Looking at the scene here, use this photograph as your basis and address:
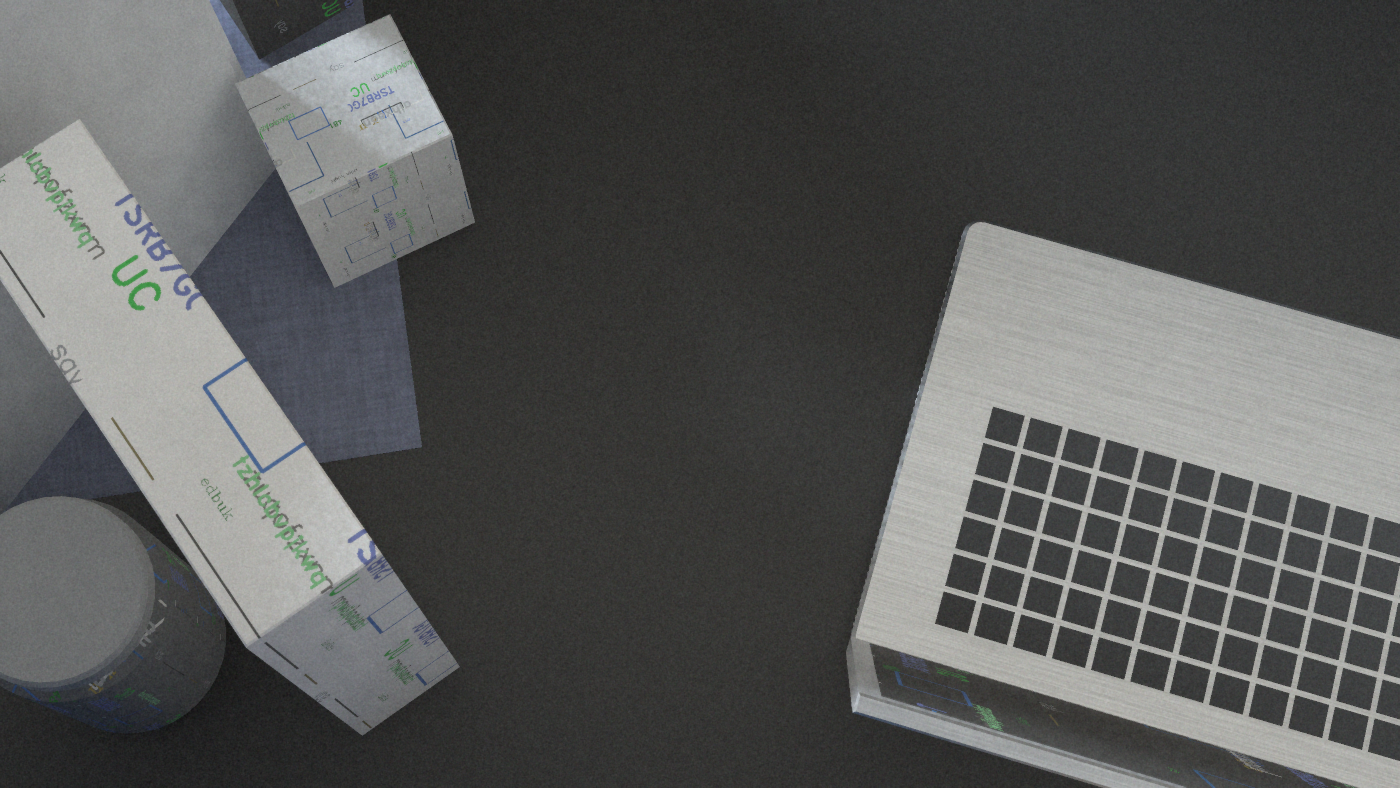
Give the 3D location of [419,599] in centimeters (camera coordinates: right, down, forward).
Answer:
(-13.4, 9.8, 96.7)

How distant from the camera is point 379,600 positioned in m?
0.749

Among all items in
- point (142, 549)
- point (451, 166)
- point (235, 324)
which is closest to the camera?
point (142, 549)

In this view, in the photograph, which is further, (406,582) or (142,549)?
(406,582)

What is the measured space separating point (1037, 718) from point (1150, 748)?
0.052 metres

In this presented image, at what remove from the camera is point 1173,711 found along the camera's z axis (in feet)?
3.105

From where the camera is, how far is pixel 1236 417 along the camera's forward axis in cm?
98.6

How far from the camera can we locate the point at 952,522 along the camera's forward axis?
3.180 ft

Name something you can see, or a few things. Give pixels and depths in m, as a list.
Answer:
- box (207,438): 0.705 m
- laptop (1141,531): 0.969 m

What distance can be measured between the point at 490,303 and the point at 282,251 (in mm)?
108

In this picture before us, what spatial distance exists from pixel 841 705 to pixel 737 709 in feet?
0.162

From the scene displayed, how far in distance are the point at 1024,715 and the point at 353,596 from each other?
0.933 feet

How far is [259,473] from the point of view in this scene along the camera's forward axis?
702 millimetres

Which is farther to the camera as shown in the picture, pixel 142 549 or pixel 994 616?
pixel 994 616

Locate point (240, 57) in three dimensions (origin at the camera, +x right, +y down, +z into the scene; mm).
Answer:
(-237, -173, 1042)

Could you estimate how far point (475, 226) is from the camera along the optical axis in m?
1.019

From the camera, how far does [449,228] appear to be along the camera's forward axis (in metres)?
1.009

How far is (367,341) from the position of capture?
1001mm
